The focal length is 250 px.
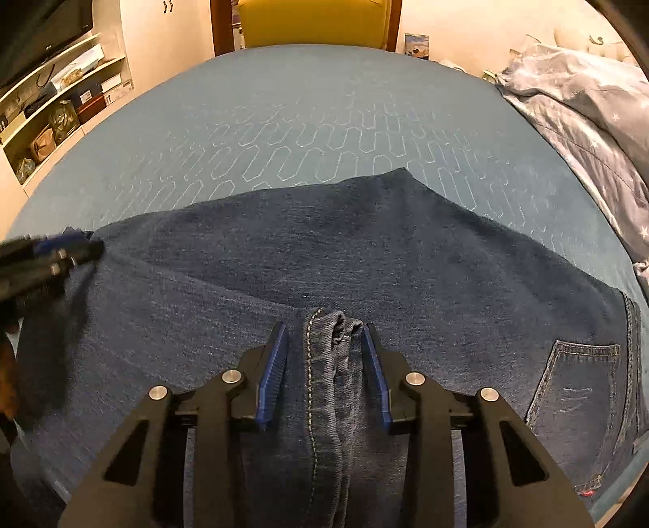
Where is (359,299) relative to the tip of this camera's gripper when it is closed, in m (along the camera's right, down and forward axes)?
(0.017, -0.020, 0.008)

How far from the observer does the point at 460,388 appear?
113 mm

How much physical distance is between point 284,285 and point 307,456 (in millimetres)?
90

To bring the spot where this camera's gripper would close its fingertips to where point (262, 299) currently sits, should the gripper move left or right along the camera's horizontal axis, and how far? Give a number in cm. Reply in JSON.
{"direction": "left", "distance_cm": 3.6}

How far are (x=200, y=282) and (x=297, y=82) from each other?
18.86 inches

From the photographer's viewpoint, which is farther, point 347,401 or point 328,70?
point 328,70

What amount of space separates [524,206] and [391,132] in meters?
0.190

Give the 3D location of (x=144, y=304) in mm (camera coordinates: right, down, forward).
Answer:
(-116, 23, 129)

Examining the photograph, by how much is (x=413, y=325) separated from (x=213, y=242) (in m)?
0.131

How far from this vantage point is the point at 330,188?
170 millimetres

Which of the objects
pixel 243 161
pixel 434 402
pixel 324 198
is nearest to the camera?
pixel 434 402

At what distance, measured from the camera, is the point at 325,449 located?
0.089m

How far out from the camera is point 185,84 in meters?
0.493

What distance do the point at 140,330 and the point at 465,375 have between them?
7.68 inches

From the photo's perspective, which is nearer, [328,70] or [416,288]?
[416,288]

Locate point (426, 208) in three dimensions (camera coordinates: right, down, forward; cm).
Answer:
(7.4, -4.5, 17.0)

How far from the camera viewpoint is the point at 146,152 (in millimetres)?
255

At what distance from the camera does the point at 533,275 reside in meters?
0.147

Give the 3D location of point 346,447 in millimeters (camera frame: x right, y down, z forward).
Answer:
(10, 84, 96)

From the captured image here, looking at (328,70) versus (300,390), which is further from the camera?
(328,70)

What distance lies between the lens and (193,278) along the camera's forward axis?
136 mm

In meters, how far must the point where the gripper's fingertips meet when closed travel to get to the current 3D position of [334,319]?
0.013

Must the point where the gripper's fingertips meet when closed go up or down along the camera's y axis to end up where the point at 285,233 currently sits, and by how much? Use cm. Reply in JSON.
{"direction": "up", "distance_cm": 5.8}

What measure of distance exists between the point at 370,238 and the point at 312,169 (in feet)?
0.343

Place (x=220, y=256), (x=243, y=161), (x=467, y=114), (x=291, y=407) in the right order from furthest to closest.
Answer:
(x=467, y=114)
(x=243, y=161)
(x=220, y=256)
(x=291, y=407)

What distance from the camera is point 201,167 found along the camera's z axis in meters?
0.225

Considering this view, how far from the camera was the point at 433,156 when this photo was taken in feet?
0.830
